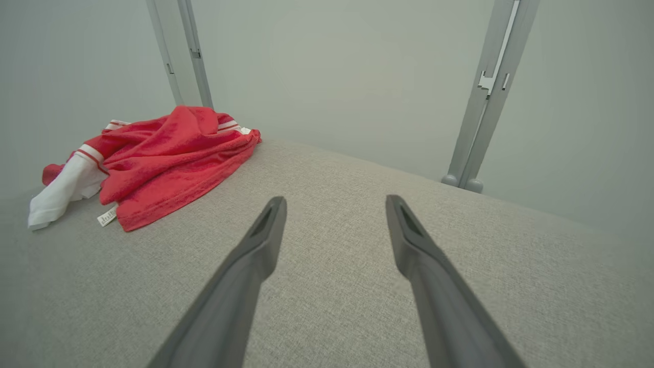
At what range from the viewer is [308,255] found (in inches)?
10.11

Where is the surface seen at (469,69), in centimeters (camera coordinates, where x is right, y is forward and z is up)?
(30.7, 53.6, 24.2)

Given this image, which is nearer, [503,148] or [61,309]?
[61,309]

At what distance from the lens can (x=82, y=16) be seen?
2.072 ft

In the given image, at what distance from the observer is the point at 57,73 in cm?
62.3

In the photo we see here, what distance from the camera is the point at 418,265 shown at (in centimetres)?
7.5

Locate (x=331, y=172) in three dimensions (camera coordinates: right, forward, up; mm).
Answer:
(8, 406, 16)

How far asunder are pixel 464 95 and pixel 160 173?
0.60 meters

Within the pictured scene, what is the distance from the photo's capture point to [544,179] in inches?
21.98

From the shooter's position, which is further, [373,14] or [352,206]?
[373,14]

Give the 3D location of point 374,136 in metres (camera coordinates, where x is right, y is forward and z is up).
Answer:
(0.133, 0.709, 0.128)

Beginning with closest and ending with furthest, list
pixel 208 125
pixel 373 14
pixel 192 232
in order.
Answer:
pixel 192 232, pixel 208 125, pixel 373 14

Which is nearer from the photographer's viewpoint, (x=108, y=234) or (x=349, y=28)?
(x=108, y=234)

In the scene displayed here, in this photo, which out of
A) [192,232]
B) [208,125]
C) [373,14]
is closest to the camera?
[192,232]

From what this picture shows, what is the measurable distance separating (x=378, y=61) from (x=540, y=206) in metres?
0.52

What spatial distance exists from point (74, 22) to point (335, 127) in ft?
2.46

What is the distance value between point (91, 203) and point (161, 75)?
0.68 meters

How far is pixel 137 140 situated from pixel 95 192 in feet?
0.32

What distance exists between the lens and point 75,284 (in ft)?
0.78

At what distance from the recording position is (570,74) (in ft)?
1.51

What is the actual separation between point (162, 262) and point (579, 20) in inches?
29.11

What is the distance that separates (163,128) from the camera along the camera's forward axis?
13.99 inches

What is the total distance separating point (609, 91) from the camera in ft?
1.44
